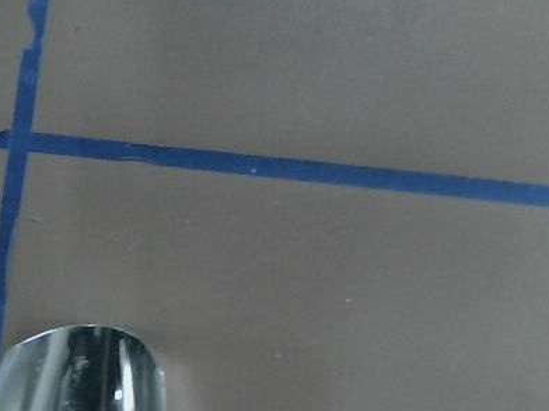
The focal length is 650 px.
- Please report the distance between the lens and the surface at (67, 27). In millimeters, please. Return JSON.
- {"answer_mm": 313}
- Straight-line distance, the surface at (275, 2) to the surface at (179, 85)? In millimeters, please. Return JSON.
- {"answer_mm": 61}
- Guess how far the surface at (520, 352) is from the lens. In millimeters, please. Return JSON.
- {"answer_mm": 297}
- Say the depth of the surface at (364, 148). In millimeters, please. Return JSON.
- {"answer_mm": 307}
